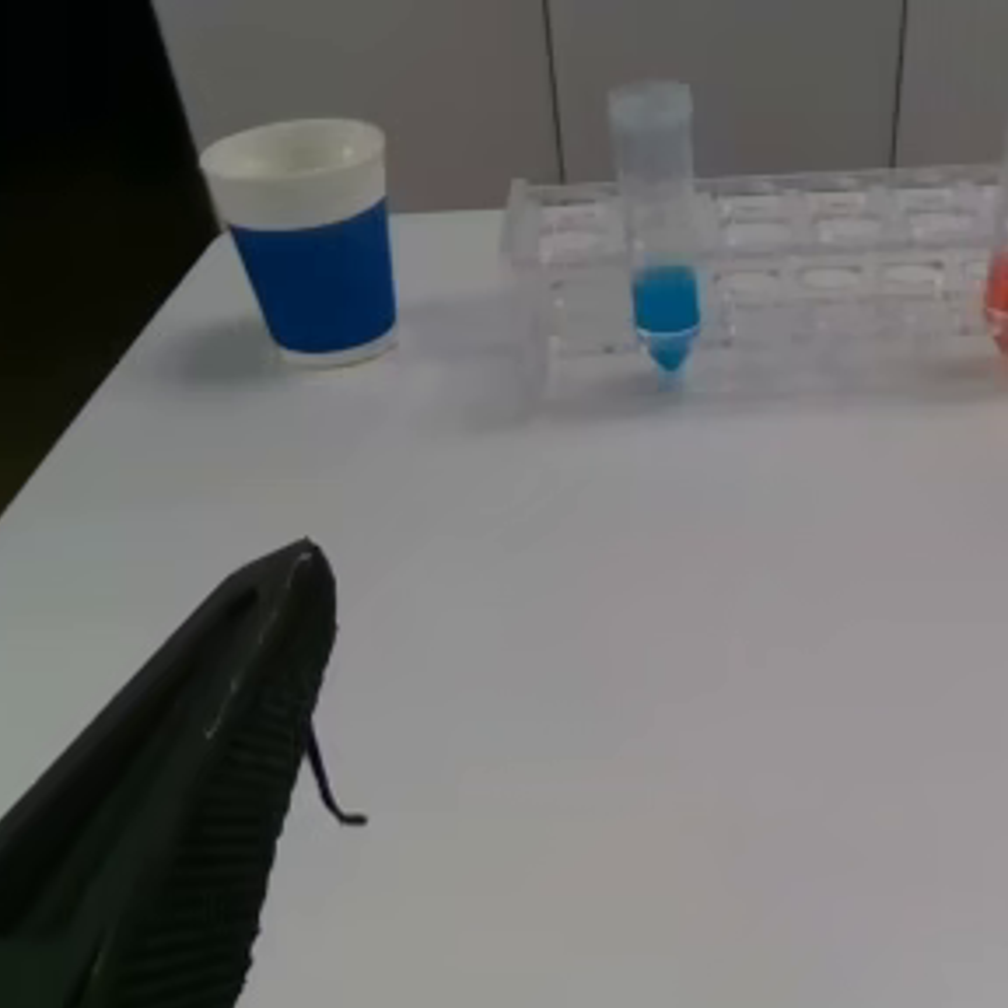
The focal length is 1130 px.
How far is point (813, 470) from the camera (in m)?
0.439
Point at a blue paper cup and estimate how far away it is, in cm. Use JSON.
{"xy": [295, 173], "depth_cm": 45.5}
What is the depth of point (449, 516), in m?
0.427
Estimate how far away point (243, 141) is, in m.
0.497
